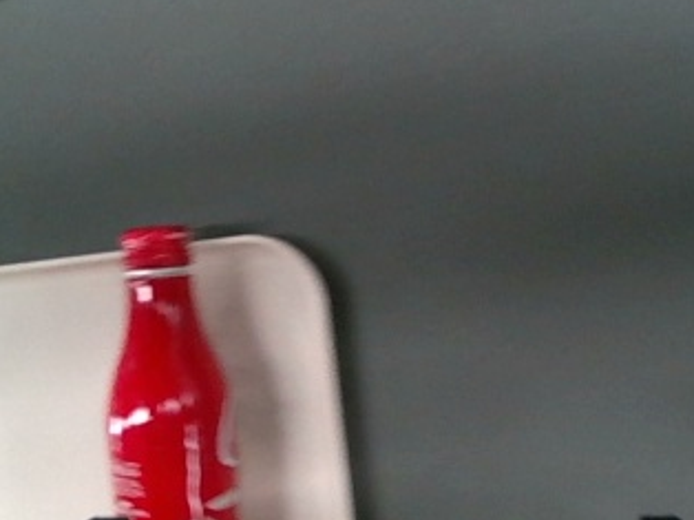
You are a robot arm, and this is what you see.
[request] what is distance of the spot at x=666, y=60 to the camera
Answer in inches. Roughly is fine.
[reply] Depth: 14 inches.
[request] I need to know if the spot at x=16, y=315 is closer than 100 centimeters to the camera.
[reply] Yep
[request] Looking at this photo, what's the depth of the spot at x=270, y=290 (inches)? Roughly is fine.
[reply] I'd say 16 inches.
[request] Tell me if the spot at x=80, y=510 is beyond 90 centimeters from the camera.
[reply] Nope
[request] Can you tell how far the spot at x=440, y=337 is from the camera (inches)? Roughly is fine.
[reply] 15 inches, roughly.
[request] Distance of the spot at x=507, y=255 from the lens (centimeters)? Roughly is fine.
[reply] I'd say 37 centimeters.
